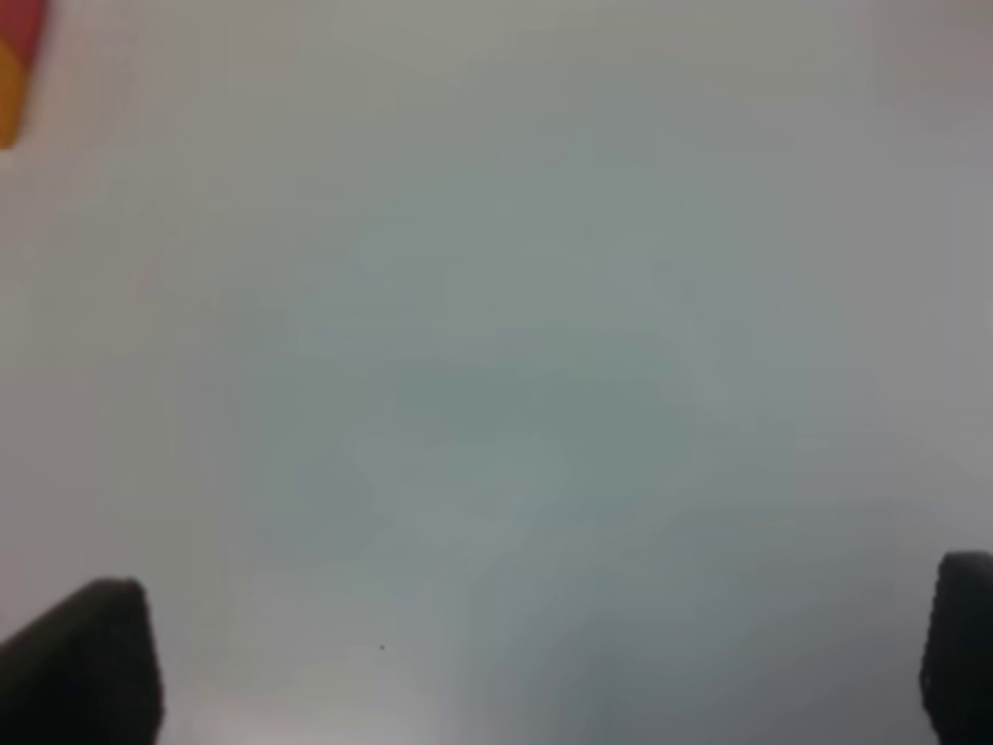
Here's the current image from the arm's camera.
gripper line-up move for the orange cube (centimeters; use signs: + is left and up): (19.0, 4.3)
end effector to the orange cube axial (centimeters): 31.4
